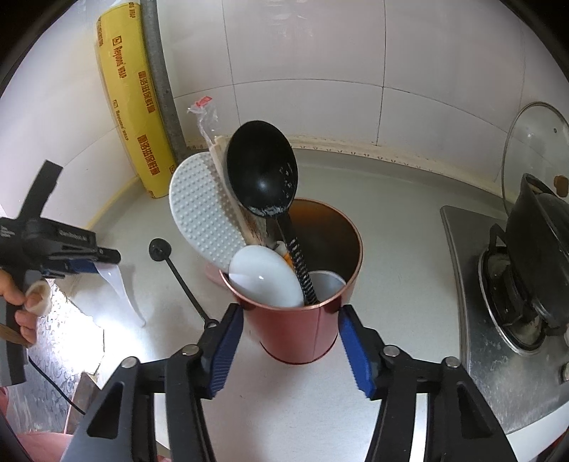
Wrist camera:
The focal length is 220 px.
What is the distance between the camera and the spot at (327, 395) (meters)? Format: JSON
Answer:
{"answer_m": 0.194}
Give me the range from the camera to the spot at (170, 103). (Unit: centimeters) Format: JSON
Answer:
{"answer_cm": 34.6}
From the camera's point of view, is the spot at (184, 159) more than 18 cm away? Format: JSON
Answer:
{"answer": true}
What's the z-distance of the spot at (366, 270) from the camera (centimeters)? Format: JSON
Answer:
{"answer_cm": 28.5}
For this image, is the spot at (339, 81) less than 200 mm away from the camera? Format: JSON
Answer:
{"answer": false}
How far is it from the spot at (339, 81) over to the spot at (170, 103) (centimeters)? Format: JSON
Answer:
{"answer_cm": 35.1}
